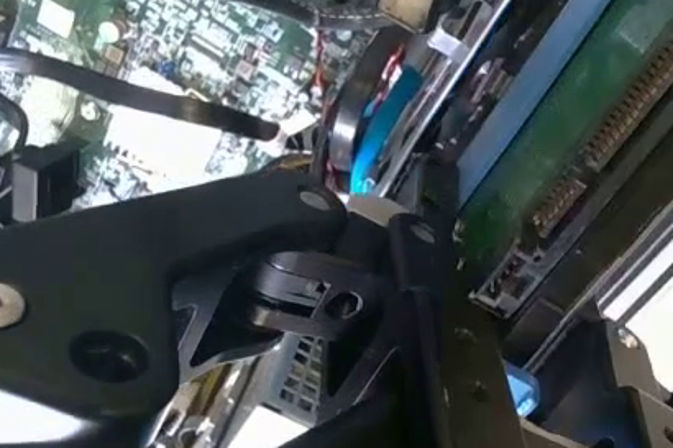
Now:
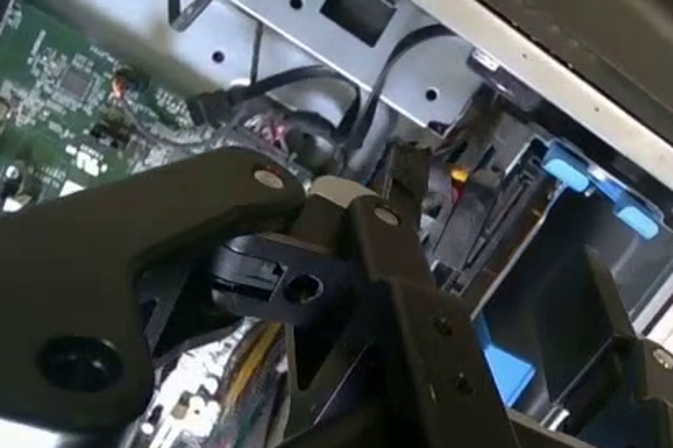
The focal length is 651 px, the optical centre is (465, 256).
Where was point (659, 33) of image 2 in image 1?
out of view
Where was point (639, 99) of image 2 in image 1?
out of view
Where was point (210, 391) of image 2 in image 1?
hidden
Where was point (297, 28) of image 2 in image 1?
out of view
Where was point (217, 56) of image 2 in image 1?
out of view
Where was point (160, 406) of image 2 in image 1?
hidden
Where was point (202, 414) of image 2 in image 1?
hidden
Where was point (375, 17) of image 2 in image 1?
out of view
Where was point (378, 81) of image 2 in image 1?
out of view
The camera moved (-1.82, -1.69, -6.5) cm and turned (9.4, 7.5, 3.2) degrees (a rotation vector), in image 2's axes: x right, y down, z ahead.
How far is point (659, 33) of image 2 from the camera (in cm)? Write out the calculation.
Match in image 1: out of view, so can't triangulate
Estimated depth ≈ 19.5 cm
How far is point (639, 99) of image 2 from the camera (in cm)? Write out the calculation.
Match in image 1: out of view, so can't triangulate
Estimated depth ≈ 20.1 cm
